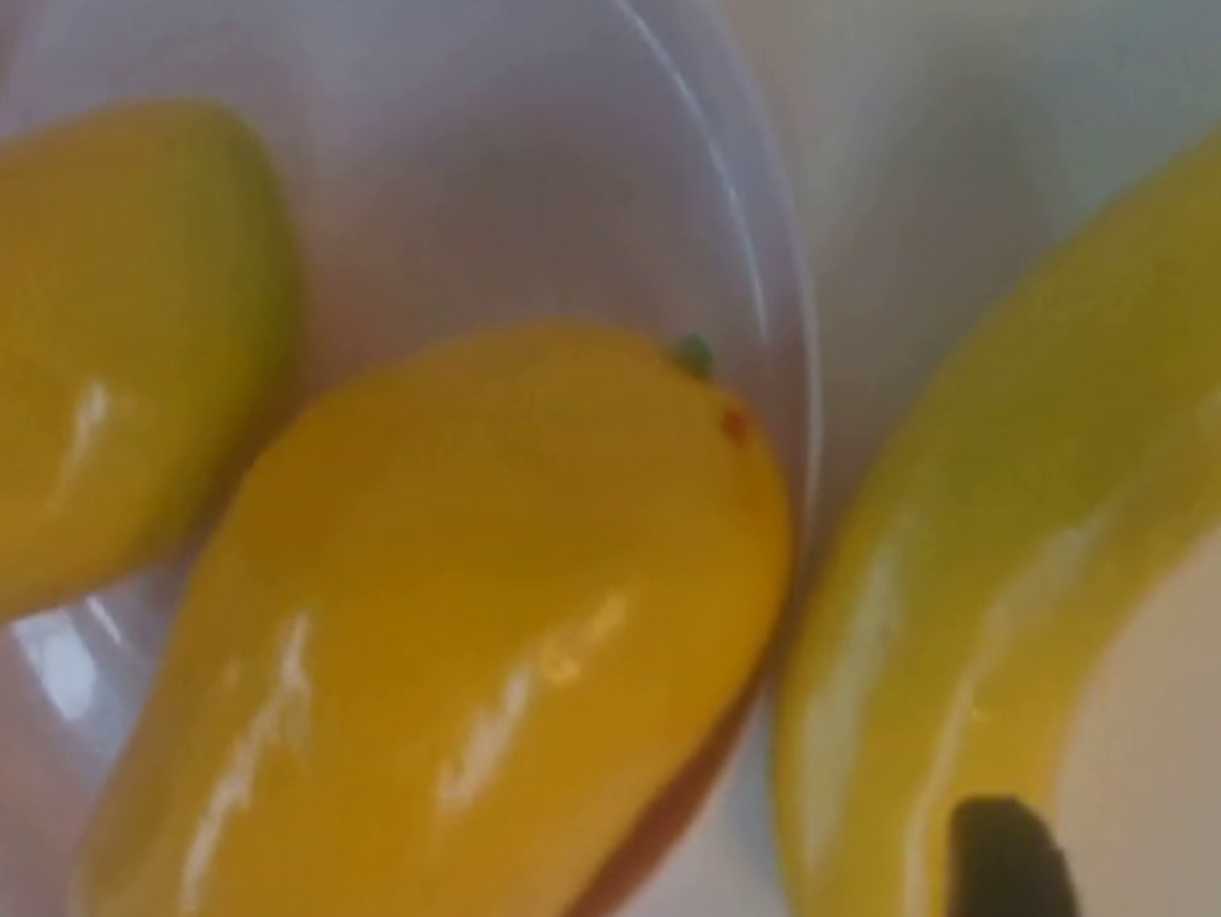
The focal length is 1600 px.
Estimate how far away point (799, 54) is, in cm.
23.8
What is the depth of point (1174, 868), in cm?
23.0
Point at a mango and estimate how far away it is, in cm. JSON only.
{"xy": [482, 603], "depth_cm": 19.8}
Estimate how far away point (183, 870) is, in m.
0.21
